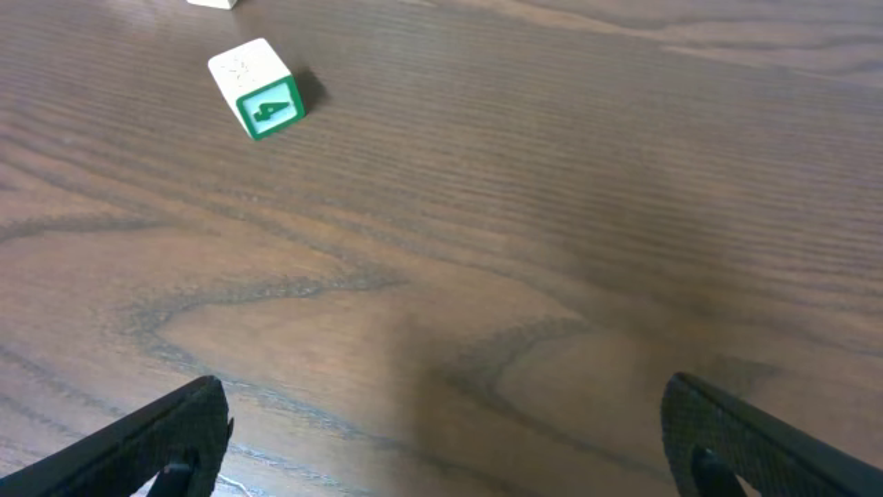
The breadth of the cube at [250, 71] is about 3.1 cm.
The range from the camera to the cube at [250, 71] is 20.8 cm.
